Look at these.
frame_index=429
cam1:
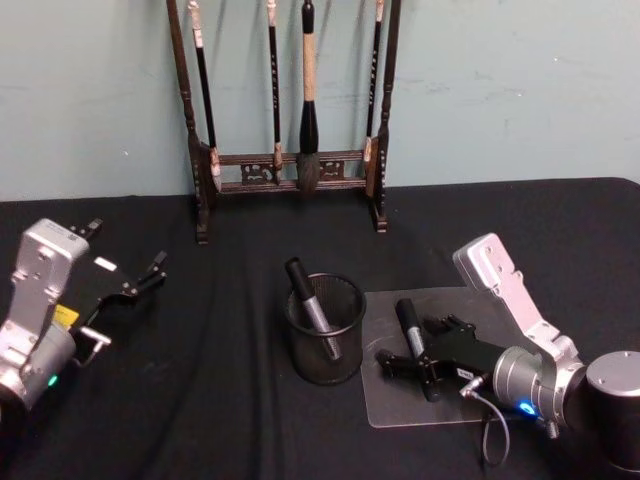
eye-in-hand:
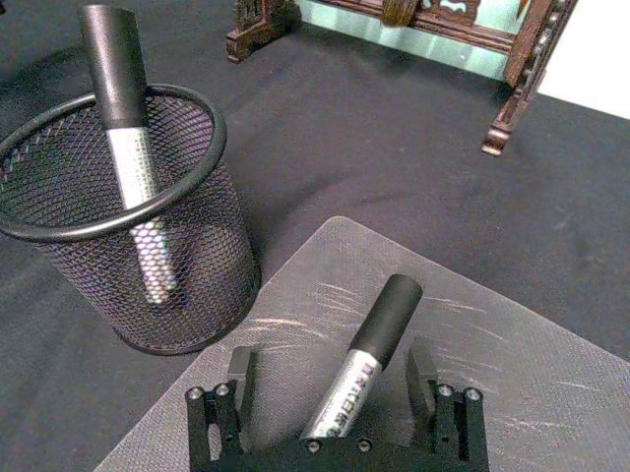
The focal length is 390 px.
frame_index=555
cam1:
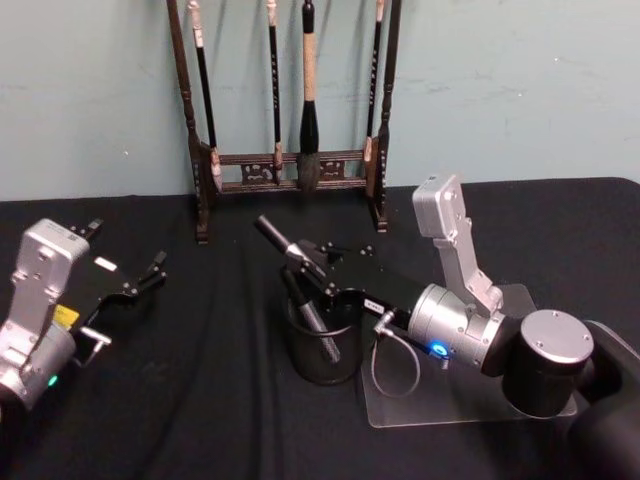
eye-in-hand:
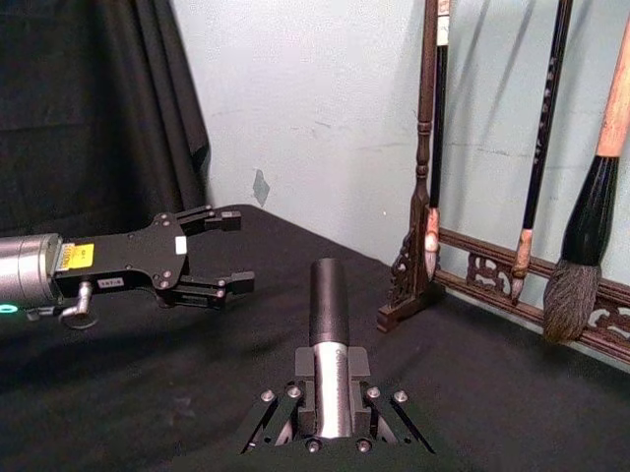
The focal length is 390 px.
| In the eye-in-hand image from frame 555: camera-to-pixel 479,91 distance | 36.4 centimeters |
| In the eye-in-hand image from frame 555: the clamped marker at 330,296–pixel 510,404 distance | 23.4 centimeters |
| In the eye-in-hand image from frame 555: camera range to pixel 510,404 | 30.8 centimeters |
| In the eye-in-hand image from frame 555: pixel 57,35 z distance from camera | 74.2 centimeters |
